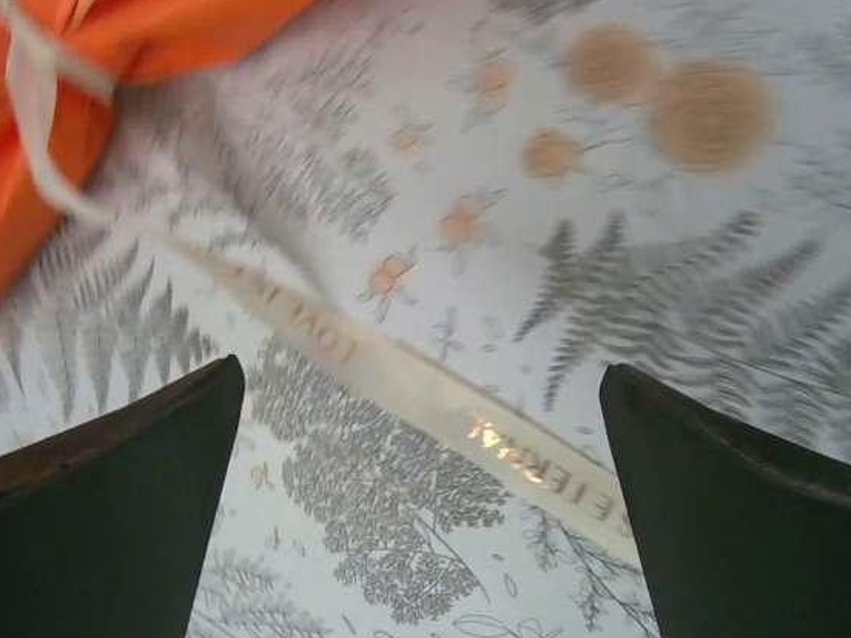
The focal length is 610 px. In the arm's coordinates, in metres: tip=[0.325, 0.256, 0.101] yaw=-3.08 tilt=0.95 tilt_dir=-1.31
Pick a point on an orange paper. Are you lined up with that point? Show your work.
Orange paper: pixel (154, 5)
Spot straight below the gripper: (484, 359)
Error right in the image ≈ -0.109 m
Error up in the image ≈ 0.128 m
Image right, in the arm's axes = (cos(yaw), sin(yaw)) = (cos(-3.08), sin(-3.08)) = (-0.998, -0.062)
Image up, in the arm's axes = (-sin(yaw), cos(yaw)) = (0.062, -0.998)
Move = error right × image right + error up × image up = -0.109 × (-0.998, -0.062) + 0.128 × (0.062, -0.998) = (0.117, -0.121) m
New position = tip + move = (0.325, 0.256) + (0.117, -0.121) = (0.442, 0.135) m
Length of the move = √(0.117² + (-0.121)²) = 0.168 m
Lined up (within 0.02 m)? 0.168 ≥ 0.02, so no
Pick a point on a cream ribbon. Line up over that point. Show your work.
Cream ribbon: pixel (507, 444)
Spot straight below the gripper: (484, 359)
Error right in the image ≈ 0.009 m
Error up in the image ≈ -0.033 m
Image right, in the arm's axes = (cos(yaw), sin(yaw)) = (cos(-3.08), sin(-3.08)) = (-0.998, -0.062)
Image up, in the arm's axes = (-sin(yaw), cos(yaw)) = (0.062, -0.998)
Move = error right × image right + error up × image up = 0.009 × (-0.998, -0.062) + (-0.033) × (0.062, -0.998) = (-0.011, 0.032) m
New position = tip + move = (0.325, 0.256) + (-0.011, 0.032) = (0.314, 0.288) m
Length of the move = √((-0.011)² + 0.032²) = 0.034 m
Already lined up (within 0.02 m)? 0.034 ≥ 0.02, so no
